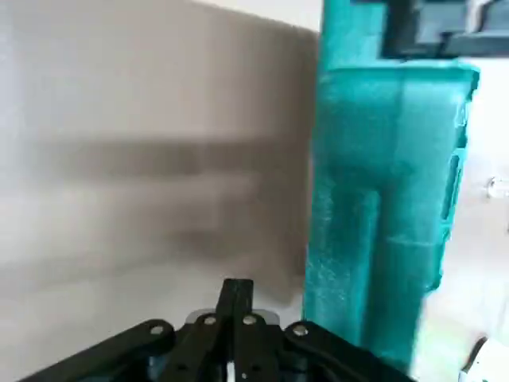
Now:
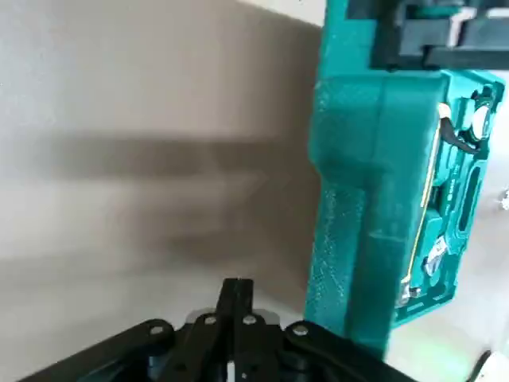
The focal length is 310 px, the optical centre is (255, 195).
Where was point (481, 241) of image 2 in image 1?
[468, 228]
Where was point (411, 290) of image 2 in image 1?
hidden
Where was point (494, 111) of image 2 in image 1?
[470, 100]
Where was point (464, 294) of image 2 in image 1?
[454, 281]
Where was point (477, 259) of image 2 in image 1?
[465, 246]
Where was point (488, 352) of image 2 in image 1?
[483, 339]
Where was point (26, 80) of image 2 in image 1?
out of view
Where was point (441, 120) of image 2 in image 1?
hidden
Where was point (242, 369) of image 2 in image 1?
on the gripper
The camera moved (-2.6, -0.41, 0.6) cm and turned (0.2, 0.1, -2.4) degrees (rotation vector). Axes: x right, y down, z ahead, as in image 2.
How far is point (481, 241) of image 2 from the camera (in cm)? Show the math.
Match in image 1: (468, 228)
Lens distortion: small
With the camera's turn undone = (468, 228) rotated by (-0.2, -0.1, 2.4) degrees = (466, 238)
Parallax in x = 466 - 481 = -15 px
Pixels from centre = 466 - 255 = 211 px
Depth = (focal length * move right - pixels from centre * move ahead) / parallax = (310 * (-2.6) - 211 * 0.6) / (-15) = (-806 - 126.6) / (-15) = -932.6 / (-15) = 62.2 cm
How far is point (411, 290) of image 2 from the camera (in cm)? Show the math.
Match in image 1: hidden, so can't triangulate
Depth by eye ≈ 36.3 cm
